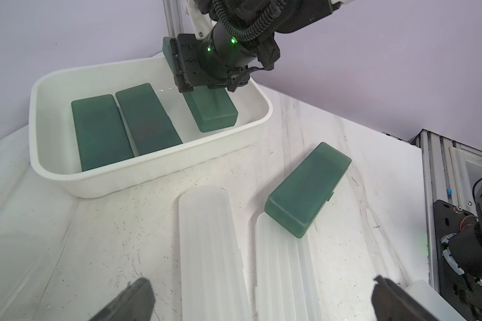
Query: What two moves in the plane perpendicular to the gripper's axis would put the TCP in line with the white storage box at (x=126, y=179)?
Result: Left: 8 inches and down: 3 inches.
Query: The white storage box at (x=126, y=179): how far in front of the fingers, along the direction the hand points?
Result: 9 inches.
